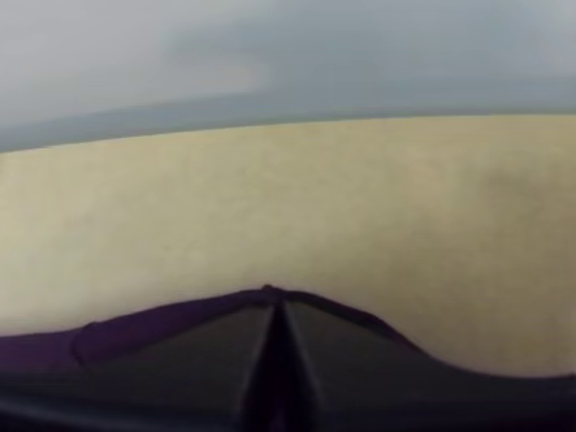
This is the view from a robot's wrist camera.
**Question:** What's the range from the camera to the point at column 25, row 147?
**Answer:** roughly 30 centimeters

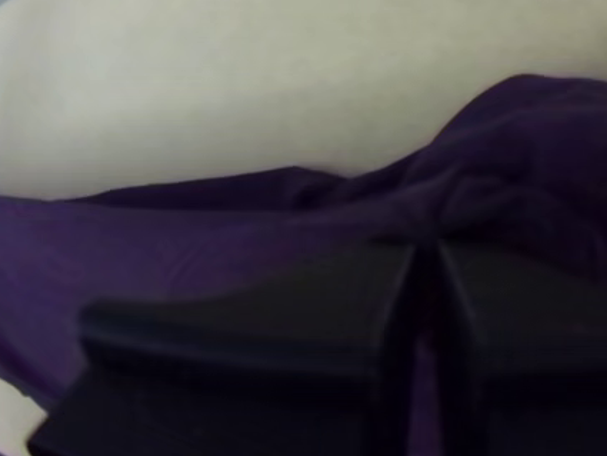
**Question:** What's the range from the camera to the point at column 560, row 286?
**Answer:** roughly 6 centimeters

